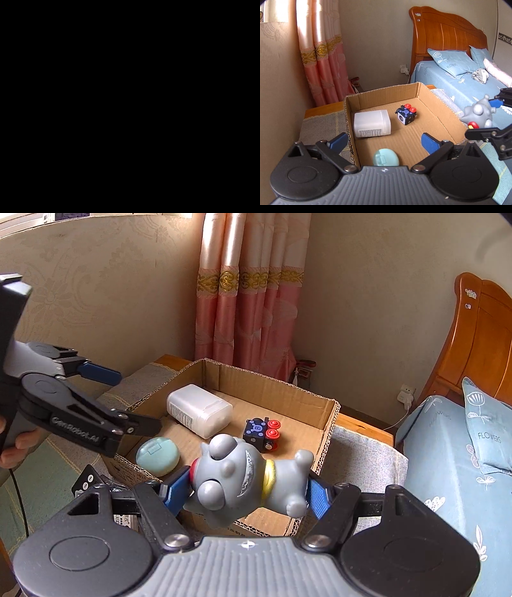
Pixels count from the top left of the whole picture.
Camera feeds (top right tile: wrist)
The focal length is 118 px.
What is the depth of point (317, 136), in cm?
28.5
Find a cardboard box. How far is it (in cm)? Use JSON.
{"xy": [444, 120], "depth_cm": 29.5}
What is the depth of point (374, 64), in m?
1.193
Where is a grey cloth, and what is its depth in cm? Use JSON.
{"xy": [321, 124], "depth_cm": 32.0}
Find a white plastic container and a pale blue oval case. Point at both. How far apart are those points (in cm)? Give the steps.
White plastic container: pixel (372, 123), depth ≈ 26.0 cm
Pale blue oval case: pixel (386, 159), depth ≈ 21.6 cm
Gap in the image plane ≈ 7.3 cm
Depth gap = 26.0 - 21.6 = 4.4 cm
Distance = sqrt(gap in the image plane^2 + depth gap^2) = sqrt(7.3^2 + 4.4^2) = 8.5 cm
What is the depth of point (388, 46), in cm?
111.6
